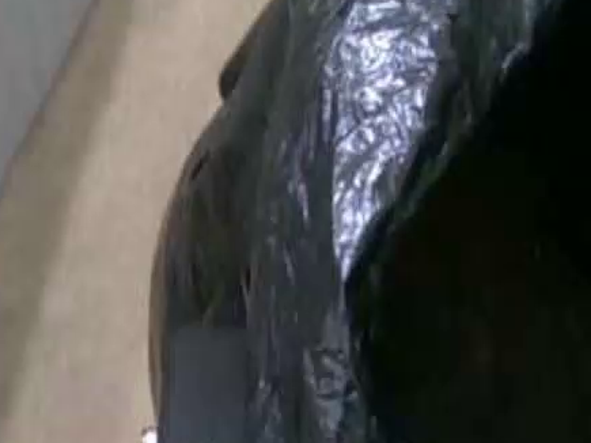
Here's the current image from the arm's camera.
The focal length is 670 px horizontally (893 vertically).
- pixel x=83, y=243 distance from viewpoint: 593 mm.
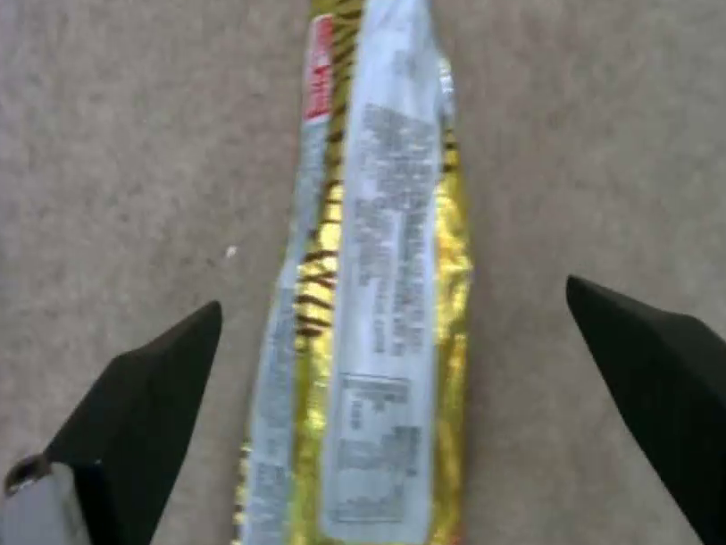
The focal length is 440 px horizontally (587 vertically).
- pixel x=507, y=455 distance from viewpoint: 141 mm.
